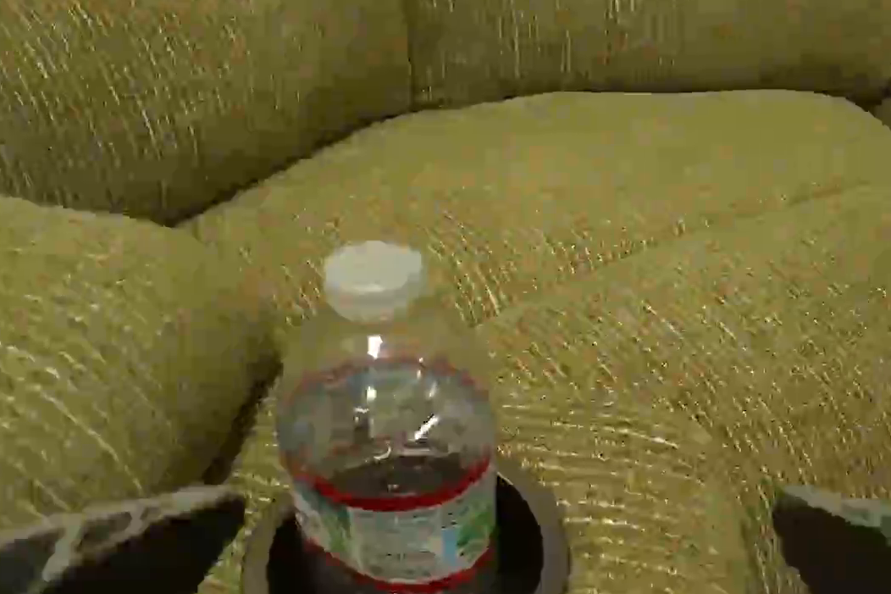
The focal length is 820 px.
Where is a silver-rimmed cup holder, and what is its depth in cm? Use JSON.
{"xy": [293, 587], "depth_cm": 26.6}
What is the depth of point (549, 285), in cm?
52.1
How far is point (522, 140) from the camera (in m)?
0.724
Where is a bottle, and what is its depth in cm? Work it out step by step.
Position in the image: (384, 413)
Endpoints: (286, 472), (493, 443)
Apparent span = √((493 - 286)² + (472 - 443)²) = 209 px
Actual span ≈ 5.9 cm
Distance = focal length × actual span / apparent span = 820 × 5.9 / 209 = 23.1 cm
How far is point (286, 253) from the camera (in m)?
0.535
